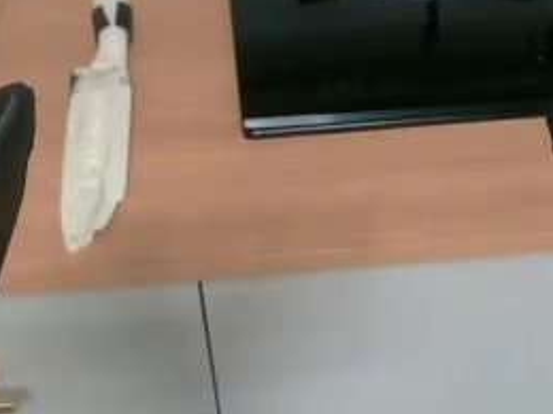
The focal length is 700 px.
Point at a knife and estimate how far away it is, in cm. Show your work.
Pixel: (101, 119)
Endpoints: (69, 112), (131, 116)
Apparent span = √((131 − 69)² + (116 − 112)²) = 62 px
Real span ≈ 3.6 cm
Distance = focal length × real span / apparent span = 700 × 3.6 / 62 = 40.6 cm
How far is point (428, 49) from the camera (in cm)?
45.8
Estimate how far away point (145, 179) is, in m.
0.386
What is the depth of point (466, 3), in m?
0.490
